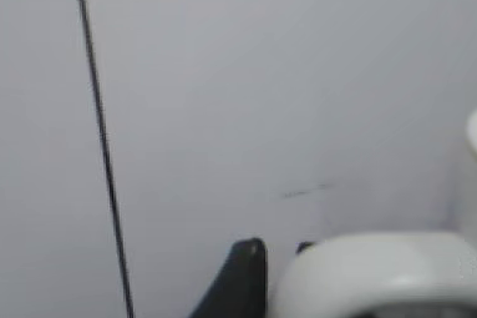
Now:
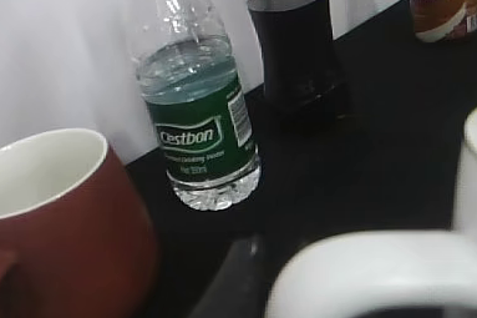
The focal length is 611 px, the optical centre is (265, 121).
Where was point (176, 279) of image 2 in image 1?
out of view
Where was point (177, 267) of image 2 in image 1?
out of view
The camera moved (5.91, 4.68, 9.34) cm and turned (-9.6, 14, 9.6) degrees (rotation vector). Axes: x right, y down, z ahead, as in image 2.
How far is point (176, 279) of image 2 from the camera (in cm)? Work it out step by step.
Match in image 1: out of view, so can't triangulate
Depth by eye ≈ 30.1 cm
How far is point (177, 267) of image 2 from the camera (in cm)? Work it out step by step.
Match in image 1: out of view, so can't triangulate
Depth by eye ≈ 30.8 cm
